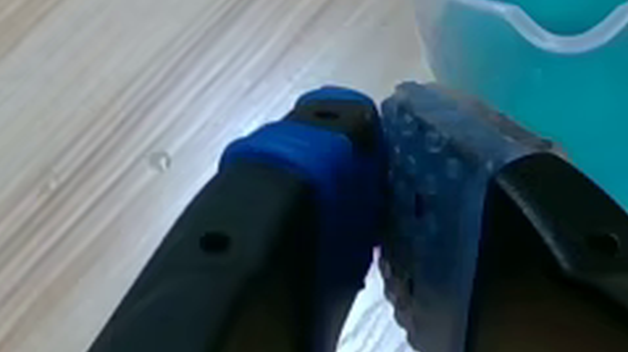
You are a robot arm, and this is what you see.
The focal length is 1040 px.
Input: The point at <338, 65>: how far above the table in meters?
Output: It's 0.000 metres up.
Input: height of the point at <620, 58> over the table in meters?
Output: Its height is 0.071 metres.
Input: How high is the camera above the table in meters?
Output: It's 0.250 metres up.
